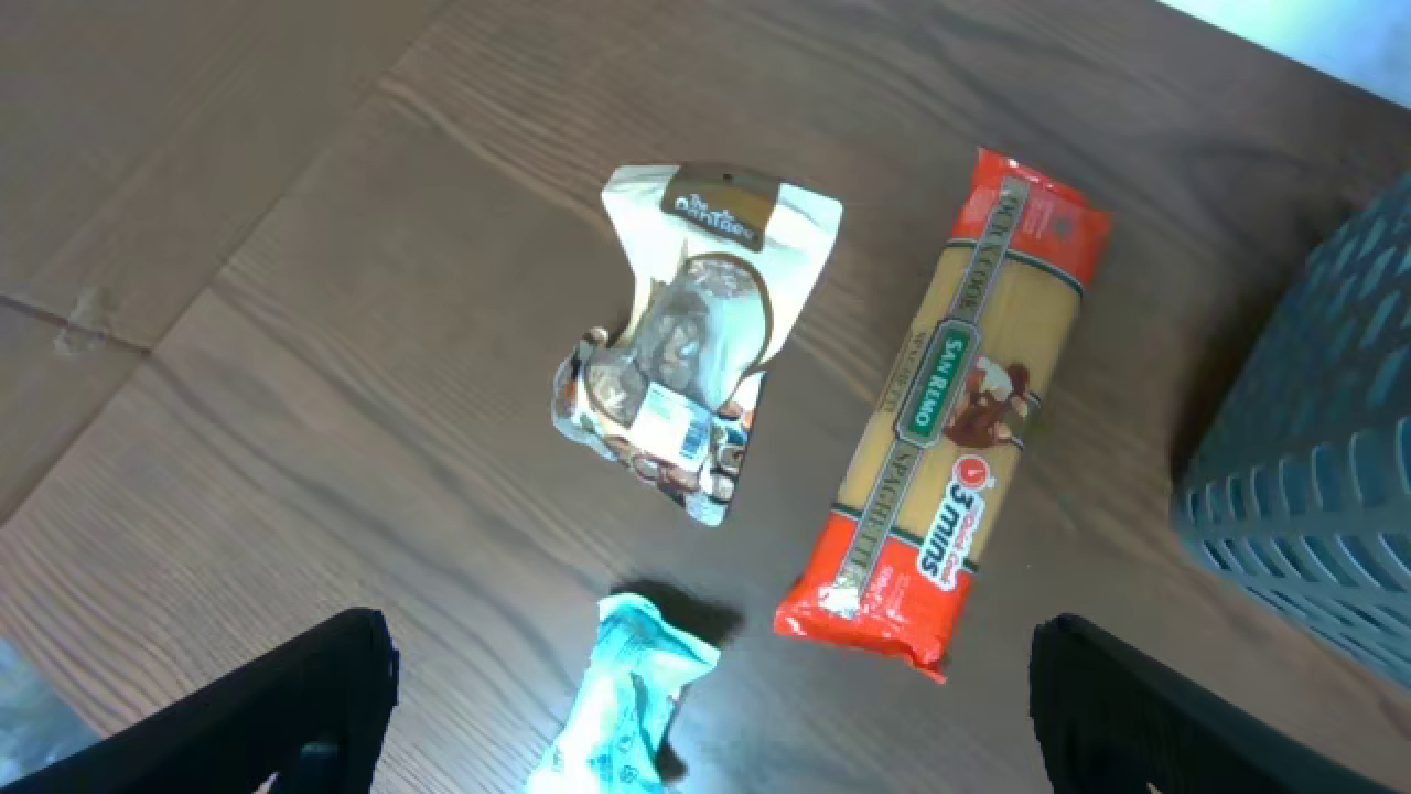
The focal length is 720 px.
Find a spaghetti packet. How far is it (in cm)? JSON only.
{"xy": [878, 594], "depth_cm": 39.0}
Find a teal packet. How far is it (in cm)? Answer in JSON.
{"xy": [649, 660], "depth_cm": 37.8}
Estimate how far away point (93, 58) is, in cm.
41.8
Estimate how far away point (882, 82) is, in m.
0.504
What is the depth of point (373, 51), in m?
0.539
